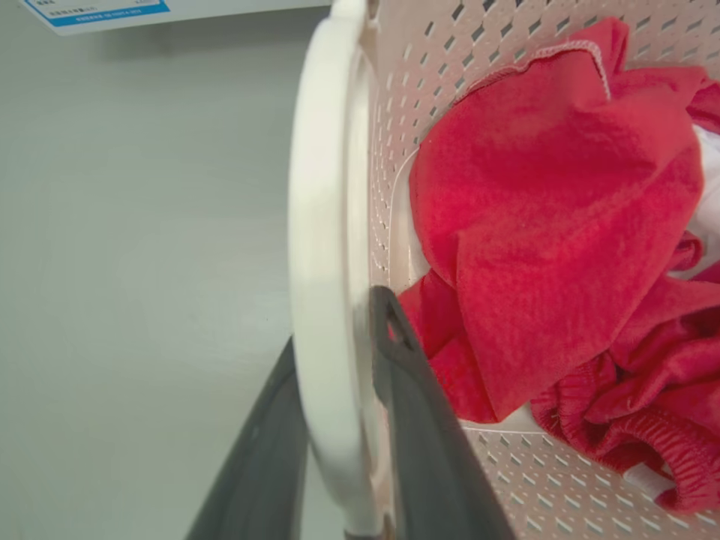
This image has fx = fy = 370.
**Which one's further back, pixel (451, 357) or pixel (84, 455)? Answer in a sentence.**
I'd go with pixel (84, 455).

**What's the distance between pixel (84, 455) and pixel (615, 436) in inches? Tell me briefly.**
12.3 inches

**Which is closer to where the photo was taken from, pixel (179, 494) or pixel (568, 262)? Answer in a sentence.**
Pixel (568, 262) is closest.

**what depth is pixel (615, 436) at
[inches] Tell me briefly.**
6.2 inches.

**Using depth, how far is pixel (568, 262) from pixel (451, 357) in inches? Tell me briefly.**
roughly 2.5 inches

**What's the length of the vector from pixel (533, 453) to pixel (157, 304) in inches? Tell me briefly.**
About 9.7 inches.

**Which is closer: pixel (533, 453), pixel (157, 304)? Answer in a sentence.**
It looks like pixel (533, 453) is nearer.

